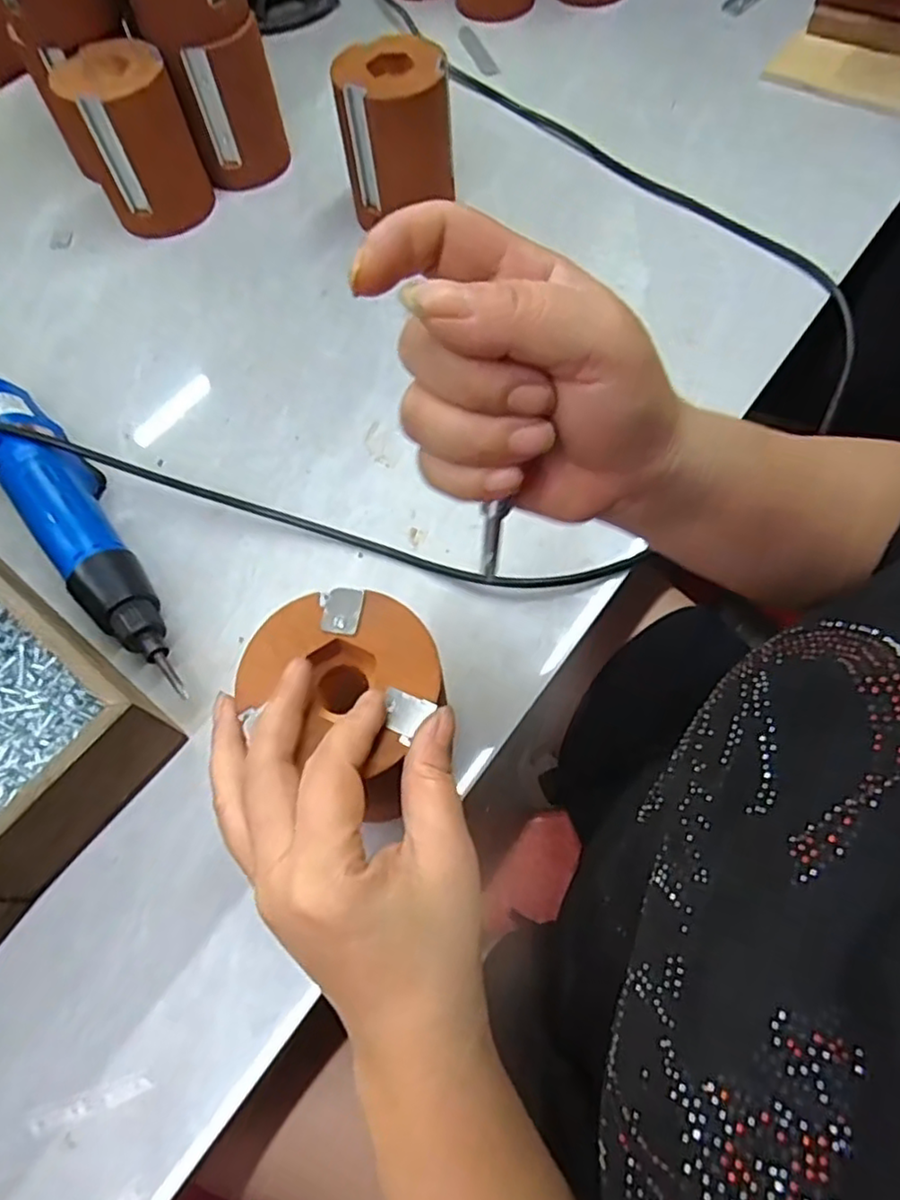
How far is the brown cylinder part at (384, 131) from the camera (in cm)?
48.6
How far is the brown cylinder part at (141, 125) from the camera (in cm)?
50.2
